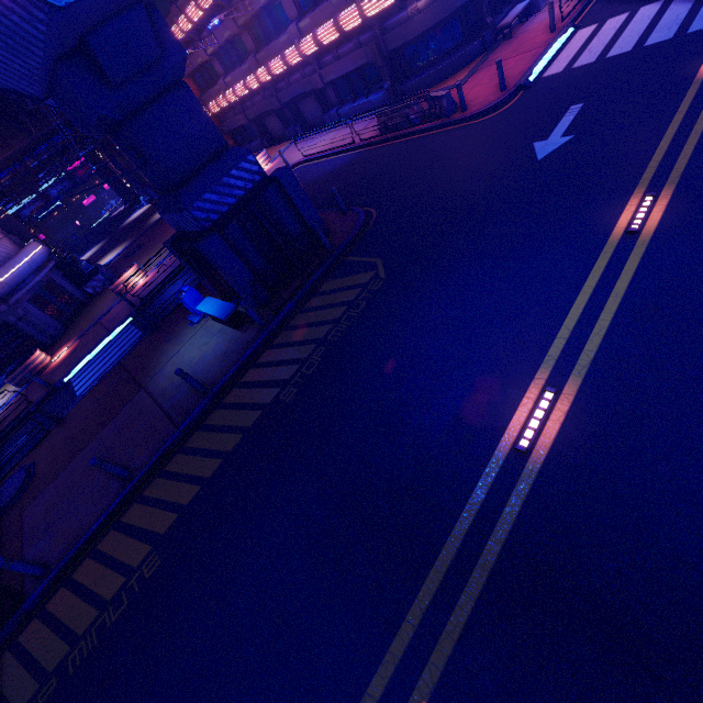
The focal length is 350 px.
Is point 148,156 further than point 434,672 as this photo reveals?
Yes

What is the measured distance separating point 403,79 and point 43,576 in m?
25.4

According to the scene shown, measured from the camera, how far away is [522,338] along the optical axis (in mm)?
6625

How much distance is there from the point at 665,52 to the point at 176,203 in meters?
15.4

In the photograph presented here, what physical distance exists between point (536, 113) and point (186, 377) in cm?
1412

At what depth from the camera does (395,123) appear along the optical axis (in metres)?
16.6

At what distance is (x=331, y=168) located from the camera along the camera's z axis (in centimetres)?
1886

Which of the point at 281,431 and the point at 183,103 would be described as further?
the point at 183,103

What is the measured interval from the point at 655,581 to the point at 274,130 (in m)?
34.1

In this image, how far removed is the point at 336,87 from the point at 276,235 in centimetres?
1704

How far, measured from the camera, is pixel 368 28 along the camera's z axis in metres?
18.3

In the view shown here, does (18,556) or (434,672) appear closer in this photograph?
(434,672)

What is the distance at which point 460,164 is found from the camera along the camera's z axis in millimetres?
12188

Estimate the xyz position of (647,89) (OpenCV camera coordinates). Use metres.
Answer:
(8.21, -7.27, 9.75)

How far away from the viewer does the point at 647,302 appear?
19.4ft

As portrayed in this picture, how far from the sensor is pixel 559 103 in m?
11.6

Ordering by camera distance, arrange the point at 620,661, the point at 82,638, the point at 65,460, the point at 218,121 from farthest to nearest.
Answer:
the point at 218,121, the point at 65,460, the point at 82,638, the point at 620,661

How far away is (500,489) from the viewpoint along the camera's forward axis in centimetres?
519

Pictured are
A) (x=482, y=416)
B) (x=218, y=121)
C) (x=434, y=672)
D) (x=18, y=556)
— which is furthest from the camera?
(x=218, y=121)

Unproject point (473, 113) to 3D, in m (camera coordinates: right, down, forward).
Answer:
(4.85, -9.42, 13.92)

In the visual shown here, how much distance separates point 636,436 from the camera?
4801 mm

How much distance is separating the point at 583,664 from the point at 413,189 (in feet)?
42.0

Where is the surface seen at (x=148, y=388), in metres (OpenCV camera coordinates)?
(-7.07, 1.28, 12.26)
